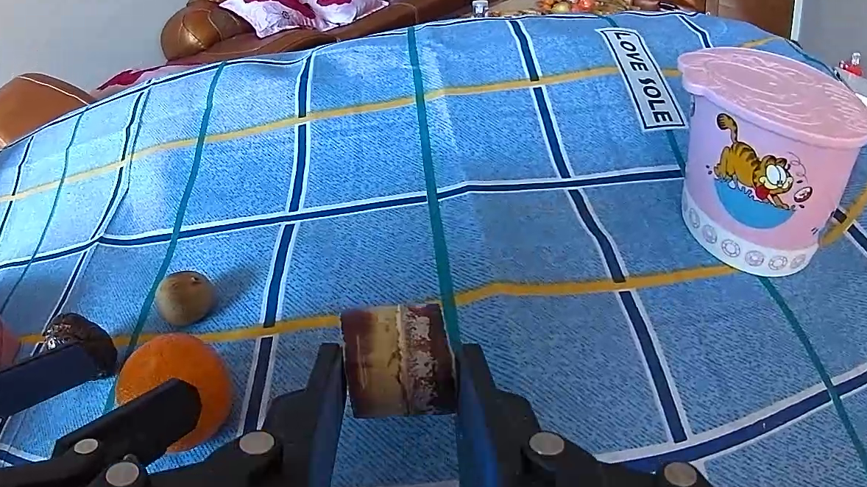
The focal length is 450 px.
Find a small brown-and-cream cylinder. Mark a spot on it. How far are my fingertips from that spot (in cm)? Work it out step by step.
Where the fingertips would meet: at (399, 364), depth ≈ 12.9 cm
Small brown-and-cream cylinder: at (398, 358), depth ≈ 10.6 cm
Ahead = object depth − fingertip depth = 10.6 − 12.9 = -2.3 cm
Right of the fingertips ≈ 0.0 cm
Down from the fingertips ≈ -0.8 cm
Straight-line distance = √(ahead² + right² + down²) = √((-2.3)² + 0.0² + (-0.8)²) = 2.4 cm
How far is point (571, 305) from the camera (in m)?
0.172
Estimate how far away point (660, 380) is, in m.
0.140
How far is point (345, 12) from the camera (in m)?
2.210
